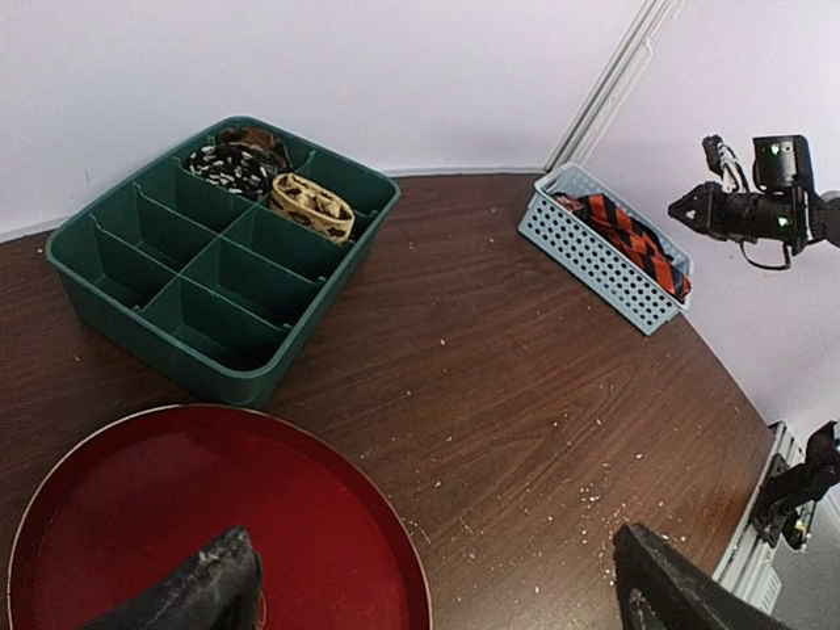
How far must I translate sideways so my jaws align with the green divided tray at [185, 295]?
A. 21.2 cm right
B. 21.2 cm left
B.

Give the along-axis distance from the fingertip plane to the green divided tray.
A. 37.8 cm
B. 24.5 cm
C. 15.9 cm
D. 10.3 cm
B.

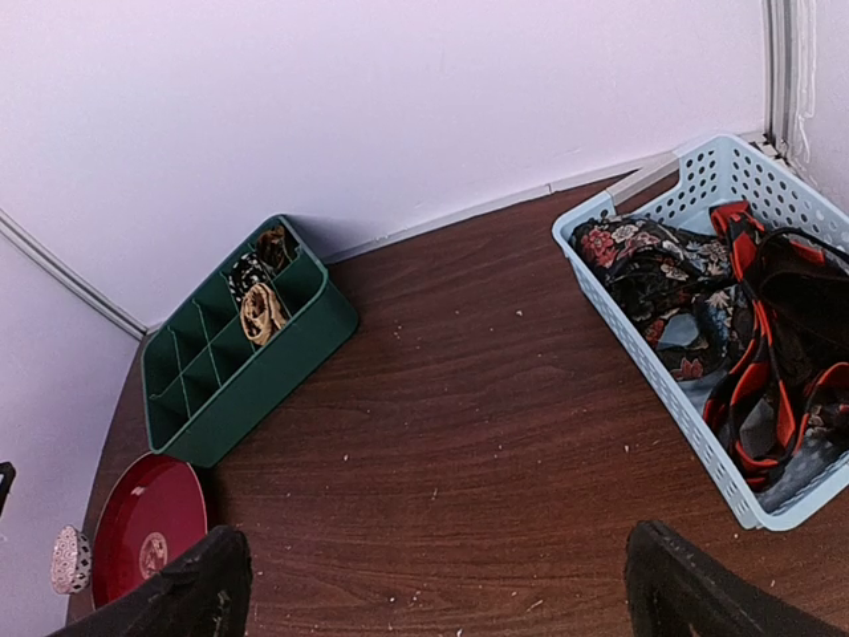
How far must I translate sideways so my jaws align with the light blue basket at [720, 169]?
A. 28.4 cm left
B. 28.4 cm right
B.

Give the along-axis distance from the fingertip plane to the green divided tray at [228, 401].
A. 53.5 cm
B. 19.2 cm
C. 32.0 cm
C.

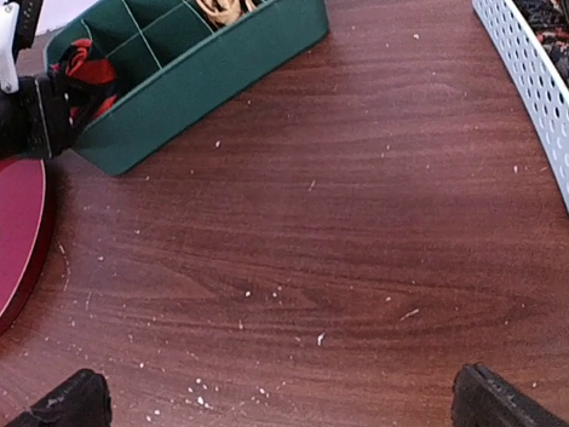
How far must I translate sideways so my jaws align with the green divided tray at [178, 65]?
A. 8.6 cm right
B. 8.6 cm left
B.

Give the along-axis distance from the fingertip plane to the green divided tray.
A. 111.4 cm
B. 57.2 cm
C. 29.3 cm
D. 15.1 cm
C.

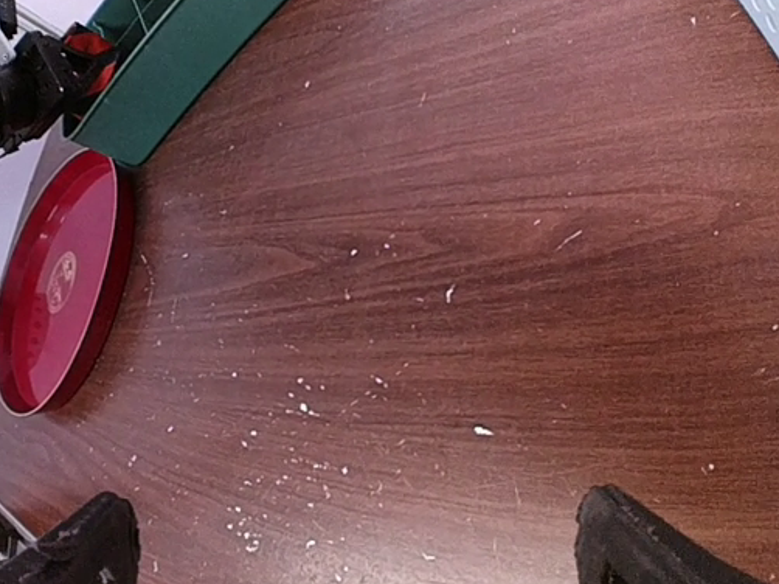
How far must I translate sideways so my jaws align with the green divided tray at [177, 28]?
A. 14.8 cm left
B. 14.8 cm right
A.

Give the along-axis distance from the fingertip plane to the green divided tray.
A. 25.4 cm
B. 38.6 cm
B.

